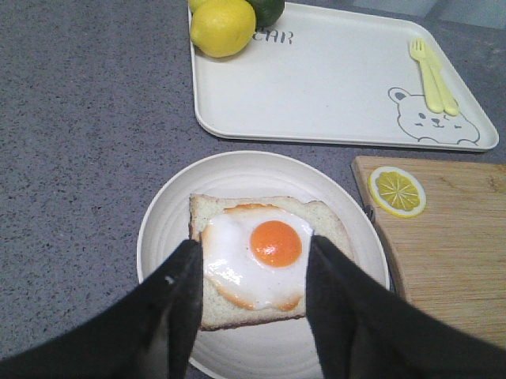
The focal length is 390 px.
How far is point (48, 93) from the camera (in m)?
0.380
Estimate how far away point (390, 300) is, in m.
0.081
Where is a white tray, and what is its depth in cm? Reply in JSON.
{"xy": [330, 76], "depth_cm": 49.7}
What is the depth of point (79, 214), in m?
0.313
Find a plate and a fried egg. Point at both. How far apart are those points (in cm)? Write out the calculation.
Plate: pixel (278, 350), depth ≈ 28.5 cm
Fried egg: pixel (255, 244), depth ≈ 30.5 cm
Difference in the image plane ≈ 7.6 cm
Depth difference = 30.5 − 28.5 = 2.0 cm
Total distance = √(difference in the image plane² + depth difference²) = √(7.6² + 2.0²) = 7.9 cm
